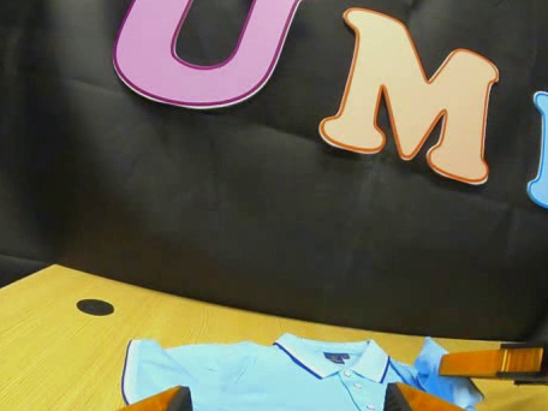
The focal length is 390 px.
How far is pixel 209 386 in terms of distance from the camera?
0.369 meters

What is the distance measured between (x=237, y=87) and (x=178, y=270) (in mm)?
353

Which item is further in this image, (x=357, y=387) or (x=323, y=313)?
(x=323, y=313)

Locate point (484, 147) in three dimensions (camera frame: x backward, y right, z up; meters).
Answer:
(-0.630, 0.388, 0.130)

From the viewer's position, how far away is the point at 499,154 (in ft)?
2.082

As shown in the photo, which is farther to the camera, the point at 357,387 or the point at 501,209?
the point at 501,209

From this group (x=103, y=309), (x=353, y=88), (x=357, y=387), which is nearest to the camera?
(x=357, y=387)

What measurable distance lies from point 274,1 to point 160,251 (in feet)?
1.693

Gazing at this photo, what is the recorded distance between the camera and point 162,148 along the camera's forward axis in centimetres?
59.2

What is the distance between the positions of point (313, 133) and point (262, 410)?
0.458 m

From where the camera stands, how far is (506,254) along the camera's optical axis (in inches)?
25.77

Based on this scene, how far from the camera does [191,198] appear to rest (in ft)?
1.975

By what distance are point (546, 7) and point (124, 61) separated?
0.907 meters

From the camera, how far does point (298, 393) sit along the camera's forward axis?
390 millimetres

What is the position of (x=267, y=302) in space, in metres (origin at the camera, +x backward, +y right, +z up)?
(-0.636, -0.012, -0.187)

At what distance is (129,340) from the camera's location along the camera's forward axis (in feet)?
1.424

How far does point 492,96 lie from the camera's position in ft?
2.046
